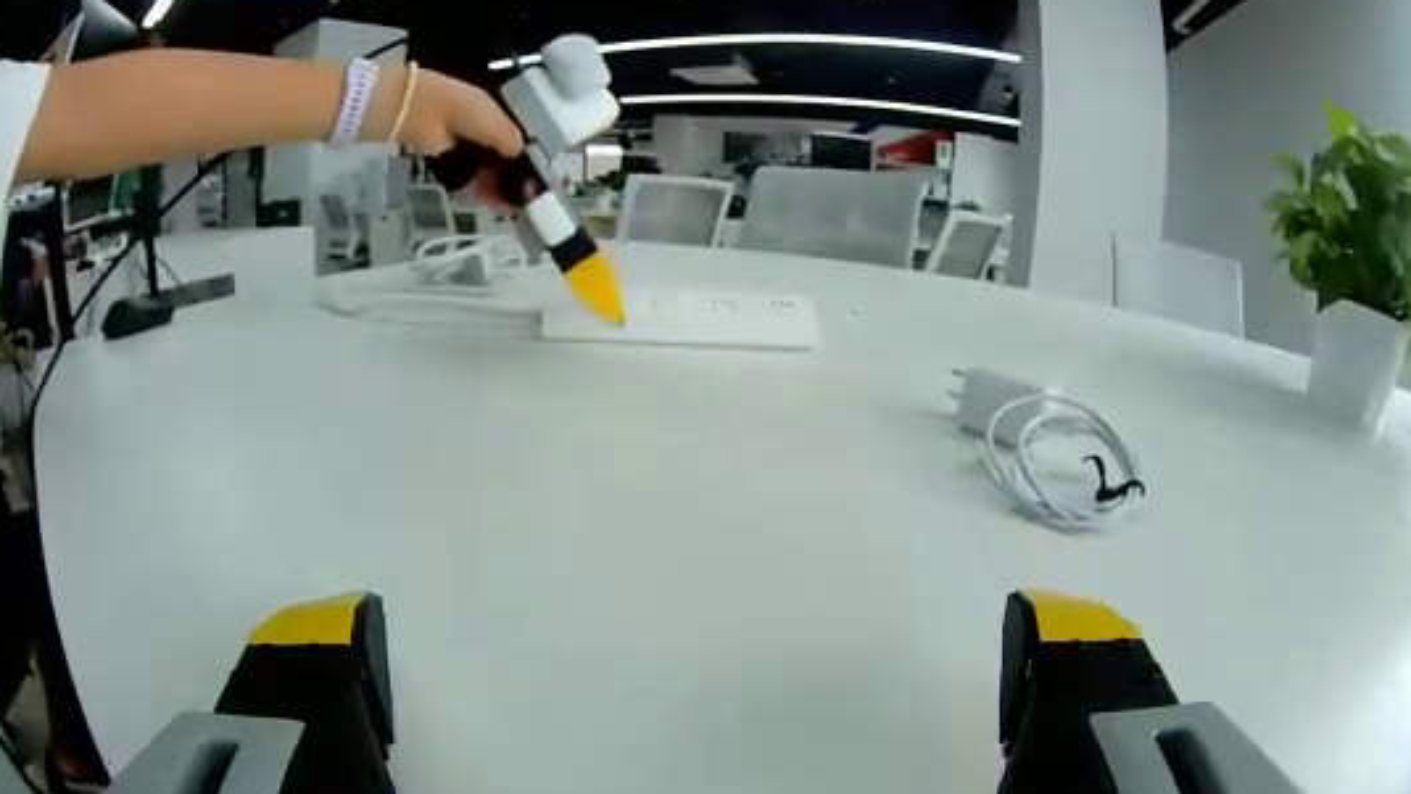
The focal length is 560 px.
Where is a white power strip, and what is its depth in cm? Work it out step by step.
Position in the image: (665, 317)
Edge pixels: (544, 313), (816, 323)
Span in the image = √((816 - 544)² + (323 - 313)²) = 272 px
Physical span ≈ 19.9 cm
Depth = focal length × physical span / span in the image = 560 × 19.9 / 272 = 41.0 cm
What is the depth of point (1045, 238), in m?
2.348
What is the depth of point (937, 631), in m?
0.132
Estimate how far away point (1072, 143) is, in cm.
215.8
